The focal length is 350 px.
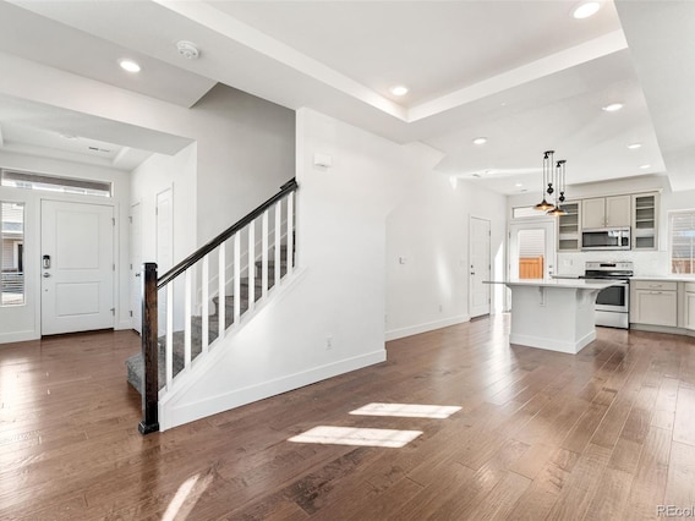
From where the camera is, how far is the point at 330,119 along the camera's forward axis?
358cm

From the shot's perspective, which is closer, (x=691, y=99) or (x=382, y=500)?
(x=382, y=500)

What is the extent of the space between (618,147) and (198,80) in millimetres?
5288

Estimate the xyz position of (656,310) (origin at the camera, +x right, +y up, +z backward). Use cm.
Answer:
(509, -82, -586)

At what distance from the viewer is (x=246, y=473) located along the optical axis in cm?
197

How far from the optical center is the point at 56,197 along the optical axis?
546cm

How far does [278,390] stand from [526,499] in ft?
6.69

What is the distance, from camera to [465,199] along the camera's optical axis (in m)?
7.02

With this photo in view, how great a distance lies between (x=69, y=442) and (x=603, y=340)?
6.36 metres

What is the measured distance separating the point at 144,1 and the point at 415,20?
1625mm

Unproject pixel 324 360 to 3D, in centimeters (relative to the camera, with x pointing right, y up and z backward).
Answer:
(-23, -101, -355)

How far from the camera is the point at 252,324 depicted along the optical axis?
9.74 ft

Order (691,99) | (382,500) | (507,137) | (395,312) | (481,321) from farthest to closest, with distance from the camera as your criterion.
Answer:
(481,321)
(395,312)
(507,137)
(691,99)
(382,500)

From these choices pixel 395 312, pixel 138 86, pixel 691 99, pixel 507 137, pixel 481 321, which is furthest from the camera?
pixel 481 321

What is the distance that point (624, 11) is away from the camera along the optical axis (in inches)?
69.5

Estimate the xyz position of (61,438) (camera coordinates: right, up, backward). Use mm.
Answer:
(-1924, -1199, -2349)

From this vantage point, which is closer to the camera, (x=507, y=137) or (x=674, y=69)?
(x=674, y=69)

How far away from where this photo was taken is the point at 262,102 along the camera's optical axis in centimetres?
441

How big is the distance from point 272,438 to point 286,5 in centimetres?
281

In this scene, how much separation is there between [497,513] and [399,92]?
326 cm

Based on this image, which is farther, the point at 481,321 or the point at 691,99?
the point at 481,321

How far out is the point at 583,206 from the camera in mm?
7039

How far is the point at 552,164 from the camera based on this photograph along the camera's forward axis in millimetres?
5605
